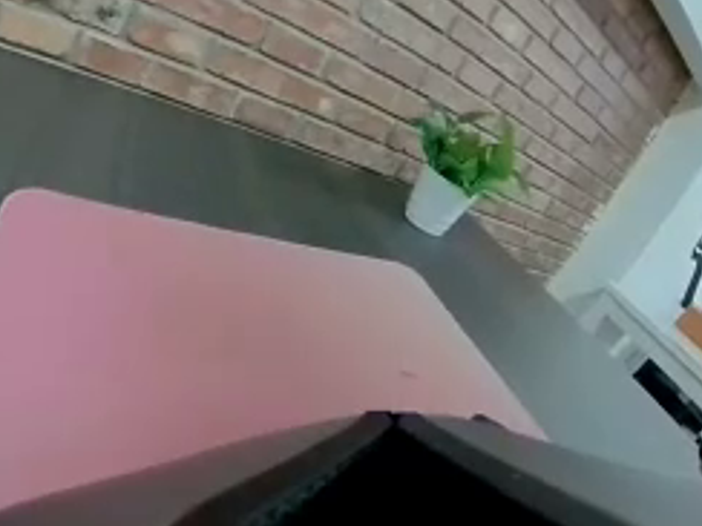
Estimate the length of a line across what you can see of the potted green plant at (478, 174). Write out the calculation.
Real span ≈ 15.6 cm
Edges: (423, 171), (518, 177)
Span in pixels = √((518 − 423)² + (177 − 171)²) = 95 px
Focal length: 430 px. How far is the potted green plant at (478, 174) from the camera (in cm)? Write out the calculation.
Depth = focal length × real span ÷ span in pixels = 430 × 15.6 ÷ 95 = 70.6 cm
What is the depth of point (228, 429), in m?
0.224
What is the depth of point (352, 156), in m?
0.810
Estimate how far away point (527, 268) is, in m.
1.318
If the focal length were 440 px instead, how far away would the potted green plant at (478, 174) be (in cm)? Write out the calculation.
Depth = focal length × real span ÷ span in pixels = 440 × 15.6 ÷ 95 = 72.3 cm
